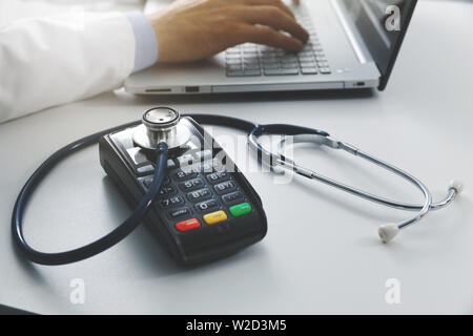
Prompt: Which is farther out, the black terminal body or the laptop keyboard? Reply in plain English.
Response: Ranking the black terminal body and the laptop keyboard by depth, the farther comes out as the laptop keyboard.

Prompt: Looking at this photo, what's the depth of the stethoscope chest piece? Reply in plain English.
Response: The camera's distance to the stethoscope chest piece comes out to 0.647 m.

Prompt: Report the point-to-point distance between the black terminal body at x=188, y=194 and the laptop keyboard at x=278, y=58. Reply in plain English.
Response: distance from the black terminal body at x=188, y=194 to the laptop keyboard at x=278, y=58 is roughly 0.299 m

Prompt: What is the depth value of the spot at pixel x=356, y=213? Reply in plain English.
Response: From where the picture was taken, the spot at pixel x=356, y=213 is about 0.649 m away.

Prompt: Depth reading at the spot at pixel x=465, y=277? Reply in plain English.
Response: The camera sees the spot at pixel x=465, y=277 at a depth of 0.594 m.

